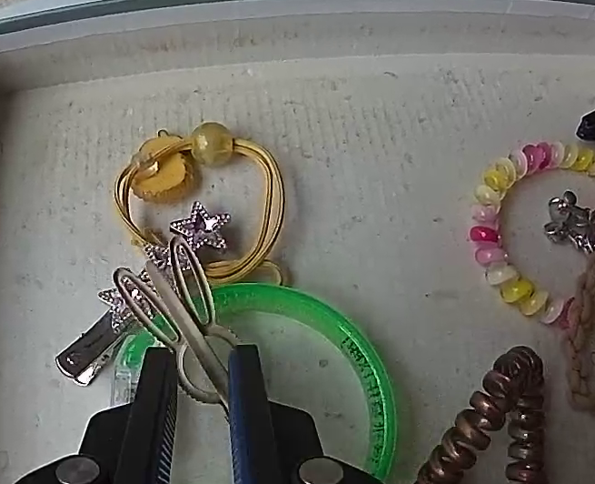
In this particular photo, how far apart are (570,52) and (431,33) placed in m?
0.066

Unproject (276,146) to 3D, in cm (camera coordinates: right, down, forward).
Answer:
(-0.6, -3.0, 17.9)

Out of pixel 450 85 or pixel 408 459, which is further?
pixel 450 85

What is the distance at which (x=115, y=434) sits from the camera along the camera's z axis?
0.297 ft

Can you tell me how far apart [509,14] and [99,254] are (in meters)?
0.165

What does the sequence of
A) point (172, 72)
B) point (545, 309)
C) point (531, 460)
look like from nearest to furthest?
point (531, 460) < point (545, 309) < point (172, 72)

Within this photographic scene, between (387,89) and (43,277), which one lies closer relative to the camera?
(43,277)

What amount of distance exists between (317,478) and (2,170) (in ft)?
0.489

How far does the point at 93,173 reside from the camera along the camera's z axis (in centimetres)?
17.1

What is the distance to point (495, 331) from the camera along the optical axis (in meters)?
0.159

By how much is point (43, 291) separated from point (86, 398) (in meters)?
0.036

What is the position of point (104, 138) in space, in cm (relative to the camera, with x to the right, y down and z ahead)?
(-6.4, -3.4, 17.6)

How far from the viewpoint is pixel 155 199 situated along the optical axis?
163mm

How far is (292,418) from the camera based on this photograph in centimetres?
10.1

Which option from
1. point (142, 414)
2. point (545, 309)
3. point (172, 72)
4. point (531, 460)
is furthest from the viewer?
point (172, 72)

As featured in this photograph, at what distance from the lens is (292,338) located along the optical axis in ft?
0.507

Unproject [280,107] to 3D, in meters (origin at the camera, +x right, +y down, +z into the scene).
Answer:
(-0.005, -0.045, 0.185)

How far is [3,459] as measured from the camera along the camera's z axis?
13.4 cm

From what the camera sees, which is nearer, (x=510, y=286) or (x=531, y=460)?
(x=531, y=460)

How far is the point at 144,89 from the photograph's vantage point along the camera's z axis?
0.609ft

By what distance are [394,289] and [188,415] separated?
6.8 centimetres

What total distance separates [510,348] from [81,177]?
0.473 feet

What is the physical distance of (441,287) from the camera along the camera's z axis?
164 millimetres
